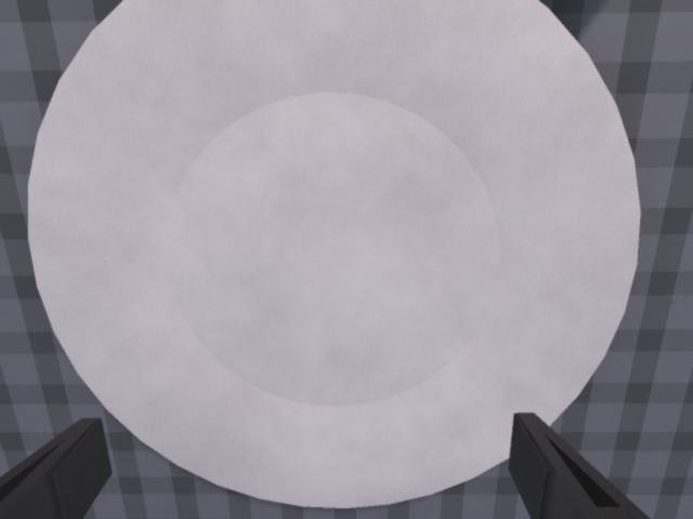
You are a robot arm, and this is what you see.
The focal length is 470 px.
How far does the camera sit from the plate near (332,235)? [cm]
21.2 centimeters.
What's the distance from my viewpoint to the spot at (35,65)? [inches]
Its depth is about 7.7 inches.
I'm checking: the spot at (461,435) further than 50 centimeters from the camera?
No
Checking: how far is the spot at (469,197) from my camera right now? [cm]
Depth: 20.6 centimeters.
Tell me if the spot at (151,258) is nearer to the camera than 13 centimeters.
No
